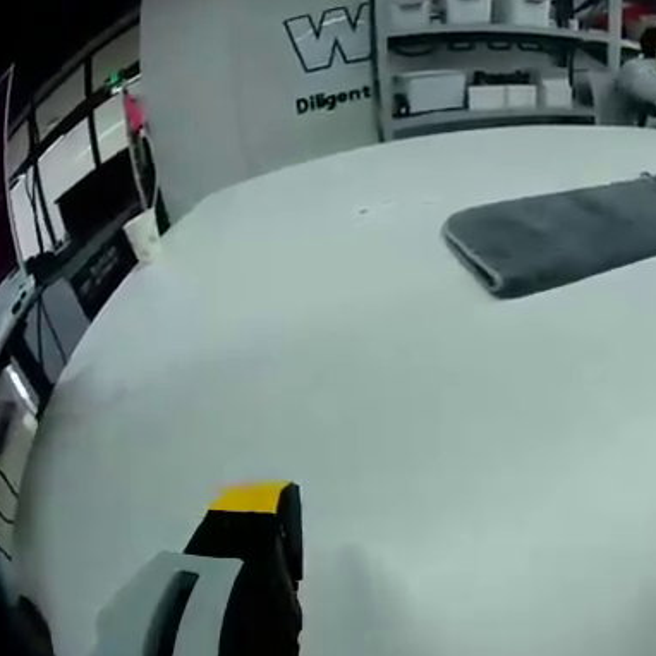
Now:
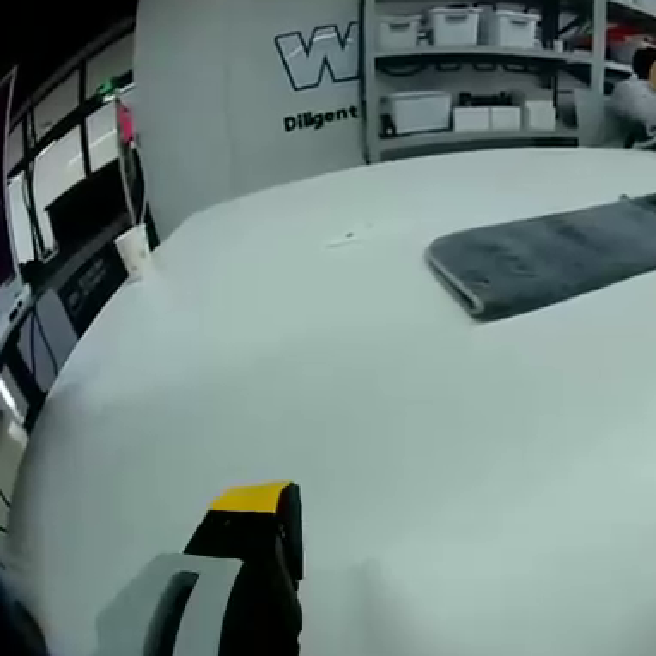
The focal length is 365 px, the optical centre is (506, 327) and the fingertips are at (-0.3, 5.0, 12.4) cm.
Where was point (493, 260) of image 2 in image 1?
[514, 235]
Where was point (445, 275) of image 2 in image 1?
[463, 251]
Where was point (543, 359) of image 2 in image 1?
[566, 339]
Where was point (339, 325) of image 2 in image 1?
[352, 303]
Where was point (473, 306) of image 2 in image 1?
[492, 283]
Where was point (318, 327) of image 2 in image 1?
[331, 305]
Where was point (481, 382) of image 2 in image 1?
[501, 363]
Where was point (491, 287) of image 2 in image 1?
[512, 262]
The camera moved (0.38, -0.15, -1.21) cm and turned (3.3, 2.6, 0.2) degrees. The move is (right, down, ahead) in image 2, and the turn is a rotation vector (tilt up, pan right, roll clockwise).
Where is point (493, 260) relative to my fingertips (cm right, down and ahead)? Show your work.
Same point in image 1: (514, 235)
Lens distortion: small
Corrected for the turn = (514, 235) rotated by (-3.3, -2.6, -0.2) degrees = (497, 257)
Shift in x = 497 - 493 = 4 px, too small to triangulate
Depth by eye ≈ 34.5 cm
Right of the camera = (x - centre x) × depth / focal length = (493 - 506) × 34.5 / 365 = -1.2 cm
Down from the camera = (y - centre y) × depth / focal length = (260 - 327) × 34.5 / 365 = -6.3 cm
Offset = (right, down, depth) - fingertips = (-1.2, -6.3, 34.5) - (-0.3, 5.0, 12.4) = (-0.9, -11.3, 22.1) cm
Is that point where the fingertips would close? no
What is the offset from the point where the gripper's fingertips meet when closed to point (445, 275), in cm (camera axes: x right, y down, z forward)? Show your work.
Same point in image 1: (463, 251)
Lens distortion: small
Corrected for the turn = (463, 251) rotated by (-3.3, -2.6, -0.2) degrees = (446, 272)
Shift in y = 272 - 275 = -3 px, too small to triangulate
Depth by eye ≈ 32.6 cm
Right of the camera ≈ -5.6 cm
Down from the camera ≈ -4.7 cm
Offset = (right, down, depth) - fingertips = (-5.6, -4.7, 32.6) - (-0.3, 5.0, 12.4) = (-5.3, -9.7, 20.2) cm
Is that point where the fingertips would close? no
